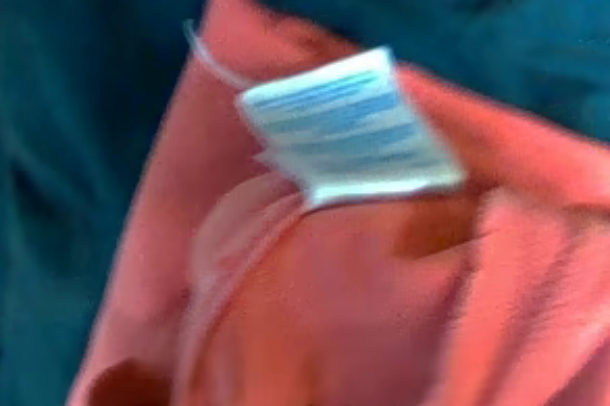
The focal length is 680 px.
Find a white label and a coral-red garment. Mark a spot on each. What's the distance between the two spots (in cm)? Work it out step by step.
White label: pixel (357, 146), depth ≈ 14.5 cm
Coral-red garment: pixel (577, 344), depth ≈ 12.6 cm
Difference across the image ≈ 5.7 cm
Depth difference = 14.5 - 12.6 = 1.9 cm
Total distance = √(difference across the image² + depth difference²) = √(5.7² + 1.9²) = 6.0 cm
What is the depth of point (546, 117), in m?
0.176
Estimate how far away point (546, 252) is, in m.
0.129
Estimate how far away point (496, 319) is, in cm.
12.8
